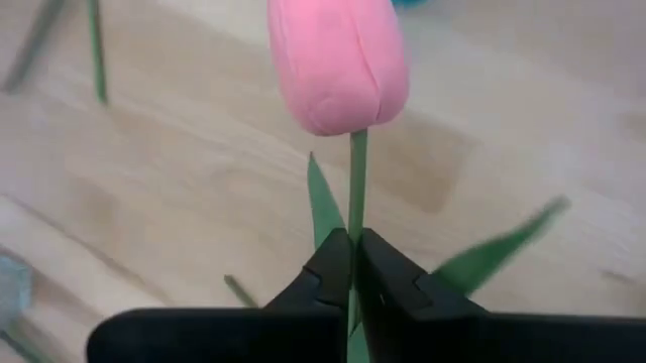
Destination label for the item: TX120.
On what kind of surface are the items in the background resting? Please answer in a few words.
A light wooden surface
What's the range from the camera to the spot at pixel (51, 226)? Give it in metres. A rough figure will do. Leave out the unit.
0.27
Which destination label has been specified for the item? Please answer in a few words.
Label TX120
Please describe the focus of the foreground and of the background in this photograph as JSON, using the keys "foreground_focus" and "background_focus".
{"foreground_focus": "fairly sharp", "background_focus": "blurry"}
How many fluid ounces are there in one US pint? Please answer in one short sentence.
There are 16 US fluid ounces in one US pint.
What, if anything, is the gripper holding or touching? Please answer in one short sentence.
The gripper is holding the green stem of an artificial pink flower.
